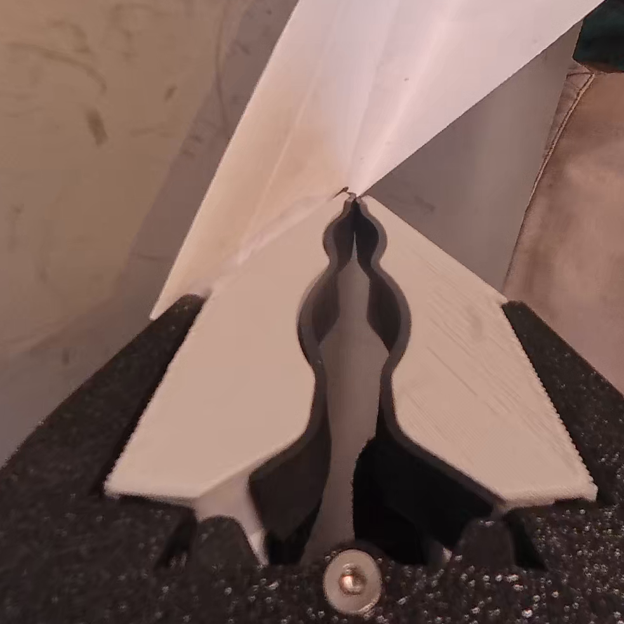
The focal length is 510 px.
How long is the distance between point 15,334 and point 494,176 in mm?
223

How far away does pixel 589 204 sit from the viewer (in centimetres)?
28.9

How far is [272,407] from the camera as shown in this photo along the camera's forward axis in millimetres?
78

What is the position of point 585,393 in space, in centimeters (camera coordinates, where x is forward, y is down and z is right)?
(7.6, 1.2, 4.2)

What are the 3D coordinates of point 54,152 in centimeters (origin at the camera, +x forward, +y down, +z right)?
(8.6, -2.7, -4.1)

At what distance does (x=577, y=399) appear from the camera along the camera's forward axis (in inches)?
2.96

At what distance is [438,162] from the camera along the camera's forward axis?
0.194 metres

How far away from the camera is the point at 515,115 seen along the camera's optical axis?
9.69 inches

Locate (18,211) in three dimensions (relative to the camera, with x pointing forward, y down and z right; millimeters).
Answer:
(85, -17, -46)

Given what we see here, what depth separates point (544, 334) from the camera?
3.40 inches

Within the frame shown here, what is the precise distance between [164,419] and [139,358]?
0.014 meters

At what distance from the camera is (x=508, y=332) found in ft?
0.287

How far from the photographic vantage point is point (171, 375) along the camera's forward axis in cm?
8.5

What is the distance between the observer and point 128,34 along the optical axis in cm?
8.9
